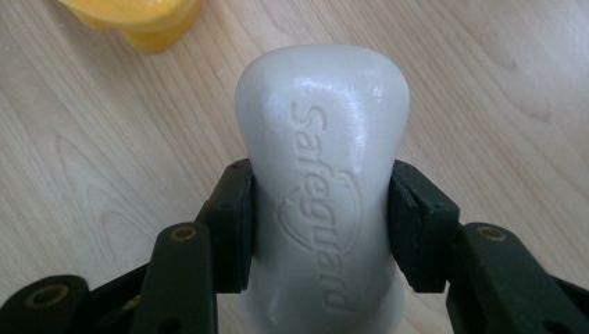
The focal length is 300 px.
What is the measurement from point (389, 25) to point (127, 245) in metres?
0.18

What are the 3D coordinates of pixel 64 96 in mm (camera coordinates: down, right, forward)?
(-36, -120, 156)

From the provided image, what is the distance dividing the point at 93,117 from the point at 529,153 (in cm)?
23.1

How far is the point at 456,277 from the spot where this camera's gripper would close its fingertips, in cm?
5.6

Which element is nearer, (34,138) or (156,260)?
(156,260)

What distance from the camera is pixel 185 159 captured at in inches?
6.15

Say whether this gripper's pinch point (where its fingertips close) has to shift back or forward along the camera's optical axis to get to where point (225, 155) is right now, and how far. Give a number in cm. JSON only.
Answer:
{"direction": "forward", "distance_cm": 4.4}

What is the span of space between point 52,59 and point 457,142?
0.22 m

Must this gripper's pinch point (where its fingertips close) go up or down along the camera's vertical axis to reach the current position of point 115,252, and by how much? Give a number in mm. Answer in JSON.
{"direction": "down", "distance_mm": 37}

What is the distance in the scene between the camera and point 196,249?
0.202 ft

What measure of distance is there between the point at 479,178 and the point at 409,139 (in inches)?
1.69

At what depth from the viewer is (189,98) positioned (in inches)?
6.20

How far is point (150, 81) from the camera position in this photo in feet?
0.52

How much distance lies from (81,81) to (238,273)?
0.485 ft

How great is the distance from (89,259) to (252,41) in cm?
14.1

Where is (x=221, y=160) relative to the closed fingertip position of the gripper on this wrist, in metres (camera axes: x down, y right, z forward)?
(-0.010, -0.046, 0.044)

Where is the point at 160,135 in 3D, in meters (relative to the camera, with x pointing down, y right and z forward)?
(-0.016, -0.069, 0.156)

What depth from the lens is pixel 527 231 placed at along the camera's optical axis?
0.16 meters

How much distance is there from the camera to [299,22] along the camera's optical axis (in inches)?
6.30

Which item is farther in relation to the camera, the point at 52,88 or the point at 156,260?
the point at 52,88

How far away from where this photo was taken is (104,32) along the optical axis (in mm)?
158

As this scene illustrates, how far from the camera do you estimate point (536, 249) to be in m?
0.16

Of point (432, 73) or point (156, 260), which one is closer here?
point (156, 260)

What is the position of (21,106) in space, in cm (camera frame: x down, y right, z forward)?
(-3.1, -14.2, 15.6)

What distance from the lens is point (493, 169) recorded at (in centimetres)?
15.9
